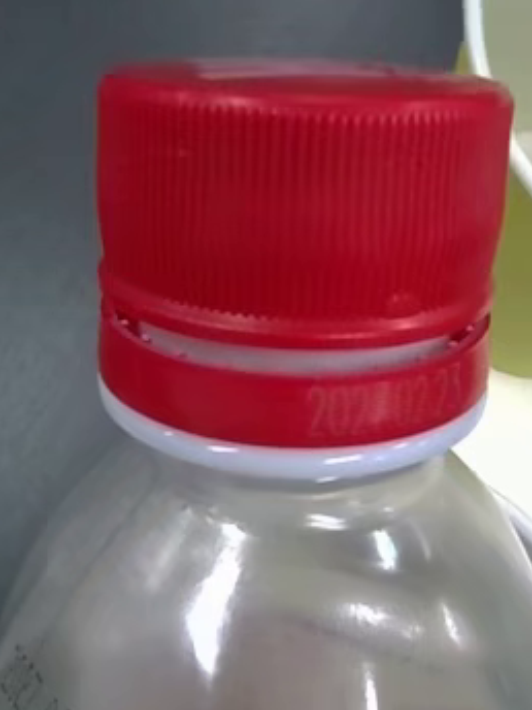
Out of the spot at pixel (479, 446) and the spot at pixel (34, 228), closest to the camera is the spot at pixel (479, 446).
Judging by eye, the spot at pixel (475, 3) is 27.3 cm from the camera.
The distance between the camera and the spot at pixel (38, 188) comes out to 116.6 cm.
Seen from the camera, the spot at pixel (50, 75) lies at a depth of 121.6 cm.
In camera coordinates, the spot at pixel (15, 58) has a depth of 122.7 cm.
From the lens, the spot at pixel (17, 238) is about 114.9 cm away.
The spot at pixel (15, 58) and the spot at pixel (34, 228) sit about 26.0 cm from each other.
